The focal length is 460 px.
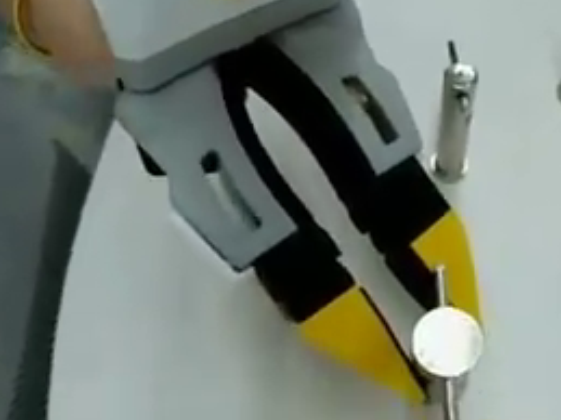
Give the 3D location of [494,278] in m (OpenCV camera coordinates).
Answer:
(0.089, 0.029, 0.176)

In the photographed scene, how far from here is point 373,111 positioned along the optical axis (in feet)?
0.47

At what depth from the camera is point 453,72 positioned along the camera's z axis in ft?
0.51

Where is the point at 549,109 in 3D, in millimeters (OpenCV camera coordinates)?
(140, -56, 211)

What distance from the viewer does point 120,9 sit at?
9.8 centimetres

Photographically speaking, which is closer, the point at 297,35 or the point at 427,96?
the point at 297,35

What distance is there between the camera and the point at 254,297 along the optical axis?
0.659ft

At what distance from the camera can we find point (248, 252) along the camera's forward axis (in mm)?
127

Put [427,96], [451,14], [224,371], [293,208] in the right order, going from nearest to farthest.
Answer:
[293,208], [224,371], [427,96], [451,14]

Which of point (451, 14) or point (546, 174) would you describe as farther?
point (451, 14)

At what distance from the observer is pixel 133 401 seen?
0.19m

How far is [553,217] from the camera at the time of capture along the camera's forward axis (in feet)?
0.60

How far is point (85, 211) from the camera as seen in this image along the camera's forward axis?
0.25 meters

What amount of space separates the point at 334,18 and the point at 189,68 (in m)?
0.05

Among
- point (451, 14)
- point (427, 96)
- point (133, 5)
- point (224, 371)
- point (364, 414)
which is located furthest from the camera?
point (451, 14)

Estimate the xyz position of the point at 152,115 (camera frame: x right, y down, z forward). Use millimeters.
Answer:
(-38, -26, 128)

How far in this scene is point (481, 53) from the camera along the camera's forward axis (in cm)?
24.1

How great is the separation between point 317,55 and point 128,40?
0.06 metres

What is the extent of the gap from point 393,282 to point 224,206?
9.2 cm

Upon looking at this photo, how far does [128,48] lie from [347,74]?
0.231 ft

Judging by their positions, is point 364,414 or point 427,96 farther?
point 427,96

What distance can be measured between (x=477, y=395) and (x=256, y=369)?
0.298ft

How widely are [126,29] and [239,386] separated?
0.467ft
